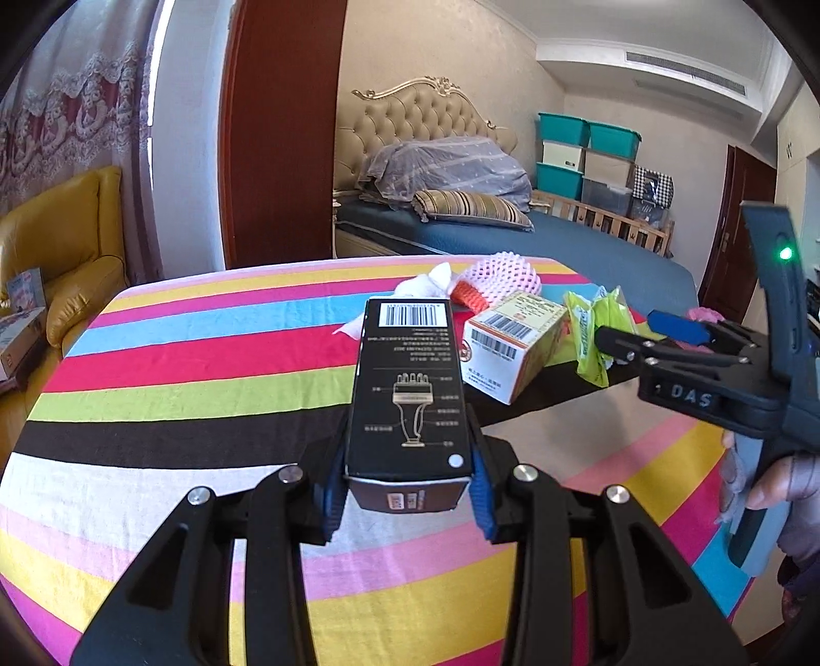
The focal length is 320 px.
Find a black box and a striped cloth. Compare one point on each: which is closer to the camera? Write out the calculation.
Black box: pixel (408, 461), depth ~ 8.4 cm
Striped cloth: pixel (206, 380), depth ~ 21.6 cm
Depths: 8.4 < 21.6
Answer: black box
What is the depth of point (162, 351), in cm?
23.9
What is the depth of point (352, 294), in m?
0.359
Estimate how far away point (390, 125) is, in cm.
172.3
